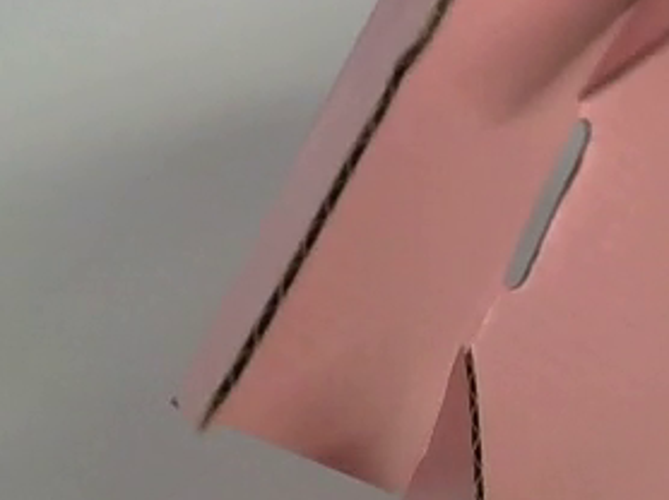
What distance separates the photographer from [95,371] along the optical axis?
27.4cm

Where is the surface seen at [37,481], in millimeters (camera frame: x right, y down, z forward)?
(-75, 59, 252)

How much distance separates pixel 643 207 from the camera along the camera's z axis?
159 mm

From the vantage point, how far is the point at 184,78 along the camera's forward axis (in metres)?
0.355

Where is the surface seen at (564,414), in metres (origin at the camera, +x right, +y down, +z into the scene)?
(0.039, 0.028, 0.156)

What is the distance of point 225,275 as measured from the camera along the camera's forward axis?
0.979 feet

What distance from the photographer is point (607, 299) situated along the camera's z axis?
158 millimetres

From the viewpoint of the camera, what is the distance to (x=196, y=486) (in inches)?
10.01

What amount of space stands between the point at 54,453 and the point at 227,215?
0.094 metres

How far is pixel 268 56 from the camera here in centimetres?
36.6

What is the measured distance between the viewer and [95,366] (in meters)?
0.275

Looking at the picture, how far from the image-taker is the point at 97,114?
0.339 m

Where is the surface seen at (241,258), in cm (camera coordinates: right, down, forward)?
(-2.8, 0.2, 30.3)
